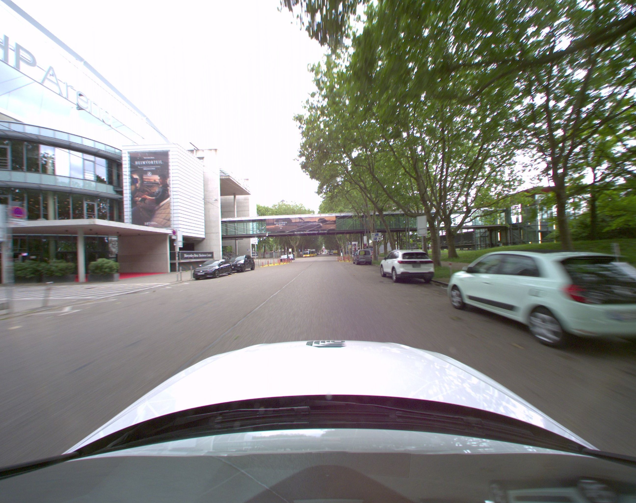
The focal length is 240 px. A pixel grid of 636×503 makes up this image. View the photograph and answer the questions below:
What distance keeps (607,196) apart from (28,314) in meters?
40.6

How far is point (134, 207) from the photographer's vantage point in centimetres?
2714

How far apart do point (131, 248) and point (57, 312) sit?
71.0 ft

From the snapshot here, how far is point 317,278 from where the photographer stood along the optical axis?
14.3 m

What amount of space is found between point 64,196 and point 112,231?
9723 mm

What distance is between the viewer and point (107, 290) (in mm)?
13926

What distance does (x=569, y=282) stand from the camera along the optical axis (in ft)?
12.1

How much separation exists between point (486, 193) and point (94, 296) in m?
38.0

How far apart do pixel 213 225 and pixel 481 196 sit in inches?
1446

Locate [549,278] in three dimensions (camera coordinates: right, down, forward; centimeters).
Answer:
(374, 46, 392)

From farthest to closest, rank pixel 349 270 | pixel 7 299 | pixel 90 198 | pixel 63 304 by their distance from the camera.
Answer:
1. pixel 90 198
2. pixel 349 270
3. pixel 7 299
4. pixel 63 304

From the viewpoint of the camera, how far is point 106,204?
87.8ft

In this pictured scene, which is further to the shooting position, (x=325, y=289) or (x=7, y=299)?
(x=7, y=299)

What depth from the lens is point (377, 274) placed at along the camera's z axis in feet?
52.1

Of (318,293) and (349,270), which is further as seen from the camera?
(349,270)

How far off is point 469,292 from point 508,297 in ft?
3.97

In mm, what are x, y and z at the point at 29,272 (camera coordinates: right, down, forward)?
(-22269, 1720, 18108)

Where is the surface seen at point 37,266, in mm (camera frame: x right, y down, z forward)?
(-21890, 1272, 18301)

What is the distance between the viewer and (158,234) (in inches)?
991

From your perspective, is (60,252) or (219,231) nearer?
(60,252)

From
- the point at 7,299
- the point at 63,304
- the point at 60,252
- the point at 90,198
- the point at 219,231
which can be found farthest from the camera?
the point at 219,231

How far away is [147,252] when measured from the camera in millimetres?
26105

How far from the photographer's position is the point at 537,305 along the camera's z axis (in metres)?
4.18
